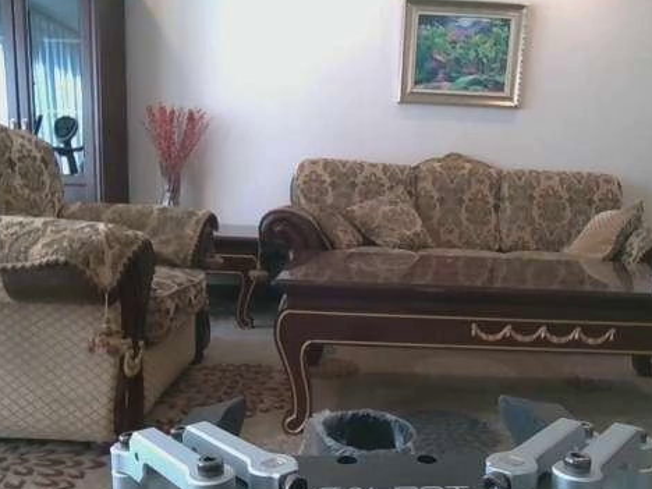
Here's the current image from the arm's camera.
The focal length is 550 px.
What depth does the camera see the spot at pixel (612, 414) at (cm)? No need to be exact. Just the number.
195

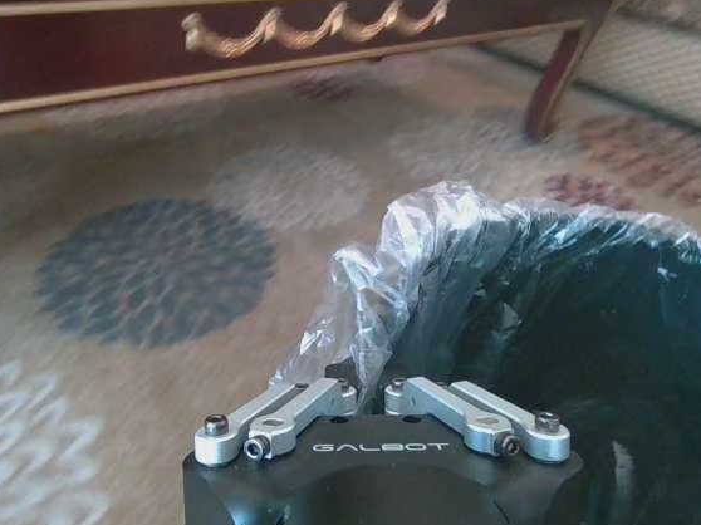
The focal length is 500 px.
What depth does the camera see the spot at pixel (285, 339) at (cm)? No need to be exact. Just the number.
71

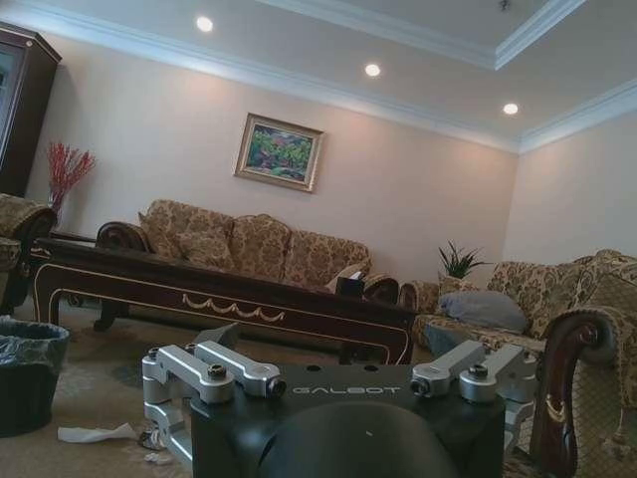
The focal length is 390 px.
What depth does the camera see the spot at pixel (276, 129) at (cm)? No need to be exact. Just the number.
391

